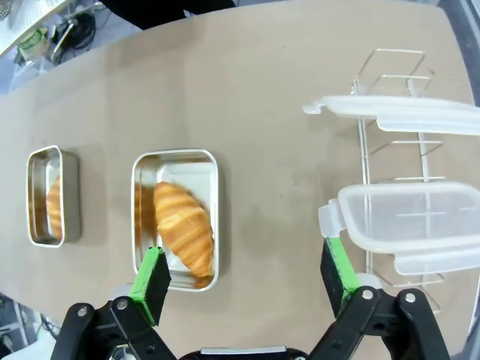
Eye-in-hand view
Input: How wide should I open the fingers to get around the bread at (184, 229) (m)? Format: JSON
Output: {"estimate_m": 0.073}
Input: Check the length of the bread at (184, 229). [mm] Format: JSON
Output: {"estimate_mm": 117}
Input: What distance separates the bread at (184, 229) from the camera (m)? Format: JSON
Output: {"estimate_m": 0.352}
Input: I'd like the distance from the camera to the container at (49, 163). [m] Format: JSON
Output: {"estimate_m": 0.479}
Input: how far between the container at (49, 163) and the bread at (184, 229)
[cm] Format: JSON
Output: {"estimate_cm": 37.0}
